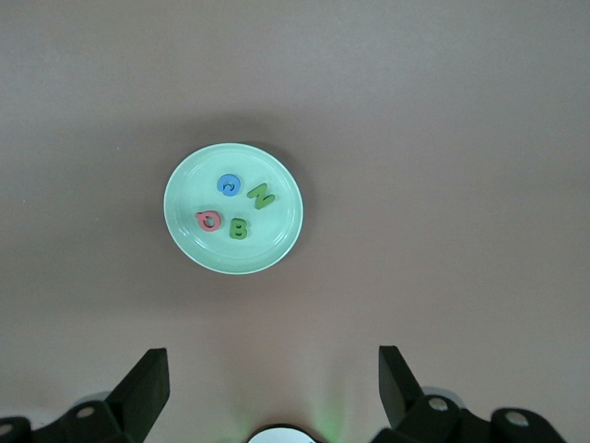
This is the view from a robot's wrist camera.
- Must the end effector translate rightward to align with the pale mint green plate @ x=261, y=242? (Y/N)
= N.
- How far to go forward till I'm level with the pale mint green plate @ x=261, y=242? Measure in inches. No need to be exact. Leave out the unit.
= 15
